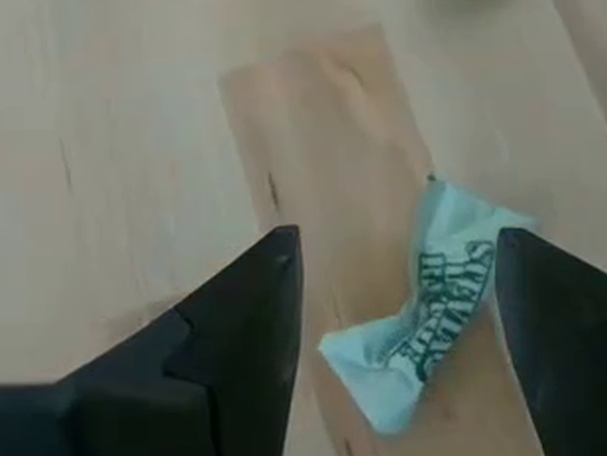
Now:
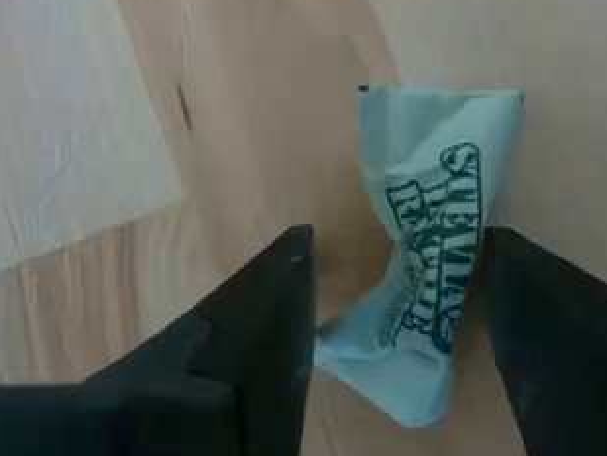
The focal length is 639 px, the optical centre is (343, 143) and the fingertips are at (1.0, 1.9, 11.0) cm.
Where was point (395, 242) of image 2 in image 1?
[413, 292]
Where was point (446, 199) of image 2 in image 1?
[461, 275]
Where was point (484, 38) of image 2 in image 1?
[501, 151]
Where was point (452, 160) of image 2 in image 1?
[474, 250]
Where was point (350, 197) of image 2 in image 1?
[393, 264]
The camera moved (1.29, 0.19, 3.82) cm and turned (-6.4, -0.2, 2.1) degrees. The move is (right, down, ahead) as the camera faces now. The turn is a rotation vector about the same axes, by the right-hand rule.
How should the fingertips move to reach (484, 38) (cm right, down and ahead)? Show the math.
In image 1: (501, 151)
Lens distortion: small
With the camera's turn undone = (501, 151) rotated by (6.4, 0.2, -2.1) degrees = (503, 74)
Parallax in y = 74 - 38 = 36 px
Pixels from centre = 74 - 143 = -69 px
Depth = (focal length * move down - pixels from centre * move ahead) / parallax = (639 * 0.19 - (-69) * 3.82) / 36 = (121.41 - (-263.58)) / 36 = 384.99 / 36 = 10.7 cm
Right of the camera = (x - centre x) * depth / focal length = (484 - 343) * 10.7 / 639 = 2.4 cm
Down from the camera = (y - centre y) * depth / focal length = (38 - 143) * 10.7 / 639 = -1.8 cm
Offset = (right, down, depth) - fingertips = (2.4, -1.8, 10.7) - (1.0, 1.9, 11.0) = (1.4, -3.7, -0.3) cm
Would closing now pinch that exact spot? no
